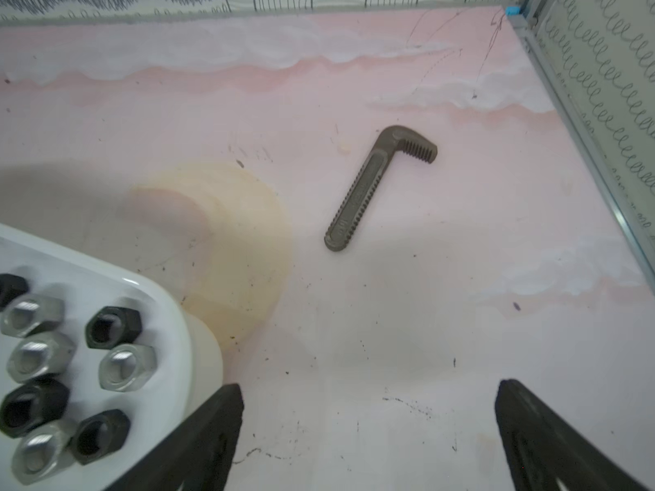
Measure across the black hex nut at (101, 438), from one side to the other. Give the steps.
Actual size ~ 2.1 cm
Edge pixels: (91, 416), (109, 453)
Size in pixels = sqrt((109 - 91)**2 + (453 - 416)**2) = 41 px
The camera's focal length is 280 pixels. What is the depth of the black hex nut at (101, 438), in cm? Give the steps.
Distance from the camera = focal length * actual size / size in pixels = 280 * 2.1 / 41 = 14.3 cm
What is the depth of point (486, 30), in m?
0.331
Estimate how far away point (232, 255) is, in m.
0.198
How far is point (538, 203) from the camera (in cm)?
23.7
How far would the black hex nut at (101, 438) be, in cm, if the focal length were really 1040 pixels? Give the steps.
Distance from the camera = focal length * actual size / size in pixels = 1040 * 2.1 / 41 = 53.3 cm
